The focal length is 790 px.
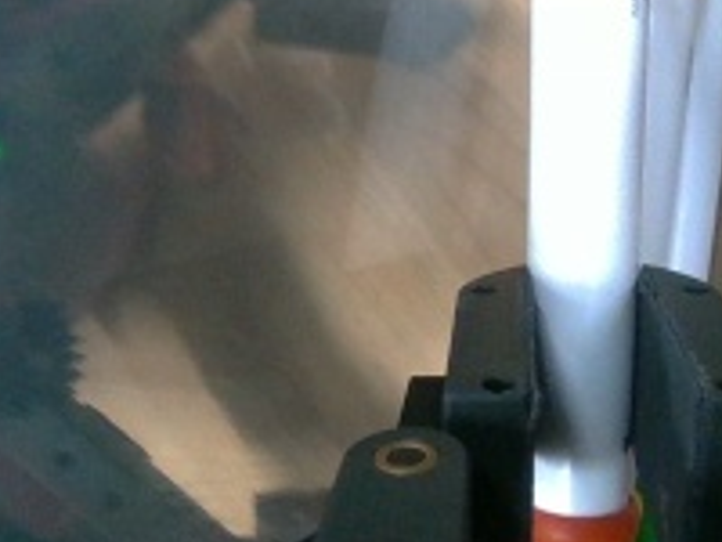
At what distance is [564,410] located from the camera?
3.79 inches

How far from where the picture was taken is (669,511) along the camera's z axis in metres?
0.077

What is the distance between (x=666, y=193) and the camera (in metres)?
0.131

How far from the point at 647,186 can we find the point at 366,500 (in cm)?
8.5

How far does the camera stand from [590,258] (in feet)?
0.310

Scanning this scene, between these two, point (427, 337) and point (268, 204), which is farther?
point (268, 204)

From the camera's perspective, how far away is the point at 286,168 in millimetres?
196

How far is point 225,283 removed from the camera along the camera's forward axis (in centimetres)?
20.6

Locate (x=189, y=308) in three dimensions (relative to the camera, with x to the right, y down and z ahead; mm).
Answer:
(-42, 10, 212)

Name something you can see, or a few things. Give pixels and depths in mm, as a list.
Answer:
- white marker (590,142): 93 mm

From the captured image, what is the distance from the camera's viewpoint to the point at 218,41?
20.7 centimetres

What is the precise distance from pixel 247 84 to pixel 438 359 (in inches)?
3.31

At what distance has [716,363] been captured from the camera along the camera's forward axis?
7.5 cm

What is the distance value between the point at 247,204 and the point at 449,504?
147 millimetres

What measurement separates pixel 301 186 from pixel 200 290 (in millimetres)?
40

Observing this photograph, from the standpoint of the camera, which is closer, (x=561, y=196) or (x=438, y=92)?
(x=561, y=196)

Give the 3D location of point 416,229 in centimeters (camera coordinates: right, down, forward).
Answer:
(1.3, -0.9, 17.7)

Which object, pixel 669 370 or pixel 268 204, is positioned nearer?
pixel 669 370
